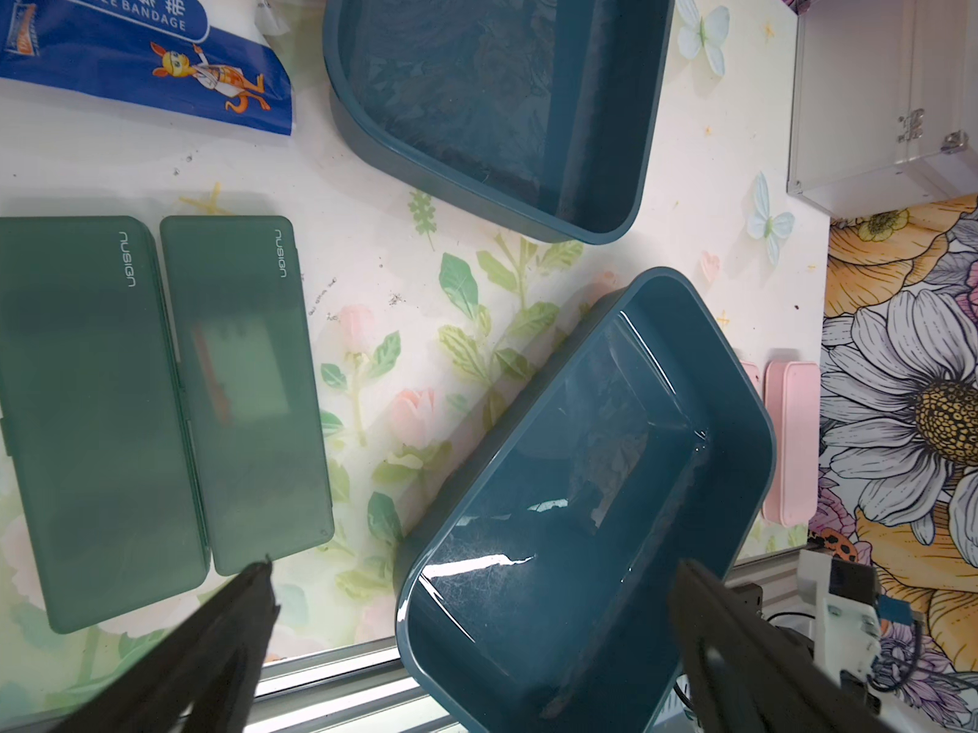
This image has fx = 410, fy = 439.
the small blue packet L/R of the fingertips: left
estimated depth of the small blue packet: 21.7 cm
Image vertical correction to aim the gripper at the small blue packet: up
